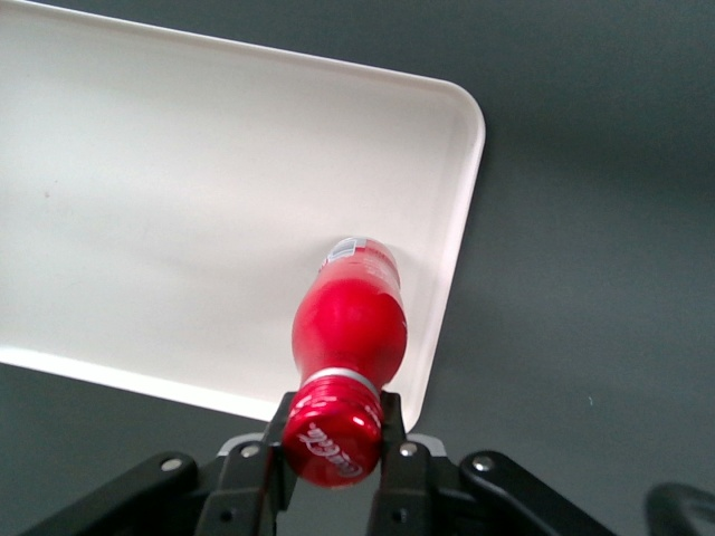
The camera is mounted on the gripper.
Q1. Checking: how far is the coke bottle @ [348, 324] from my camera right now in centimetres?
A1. Roughly 16.6 cm

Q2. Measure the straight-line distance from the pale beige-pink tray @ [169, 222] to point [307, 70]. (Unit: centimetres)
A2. Roughly 15.2 cm

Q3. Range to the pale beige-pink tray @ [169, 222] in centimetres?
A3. Roughly 32.5 cm

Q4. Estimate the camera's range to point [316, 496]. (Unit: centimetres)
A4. Roughly 35.7 cm

